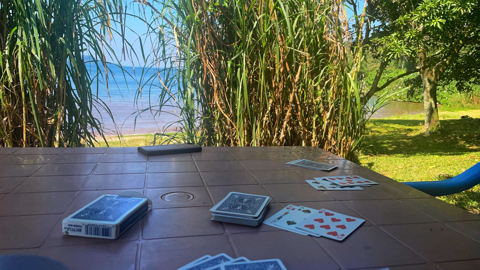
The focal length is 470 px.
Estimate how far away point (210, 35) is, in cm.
136.5
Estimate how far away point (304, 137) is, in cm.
134.6
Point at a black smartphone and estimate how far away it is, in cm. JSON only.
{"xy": [169, 149], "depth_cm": 106.2}
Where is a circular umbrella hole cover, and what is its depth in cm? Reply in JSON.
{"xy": [177, 197], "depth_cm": 70.2}
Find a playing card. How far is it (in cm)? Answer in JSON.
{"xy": [330, 224], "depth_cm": 60.3}
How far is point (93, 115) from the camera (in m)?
1.351
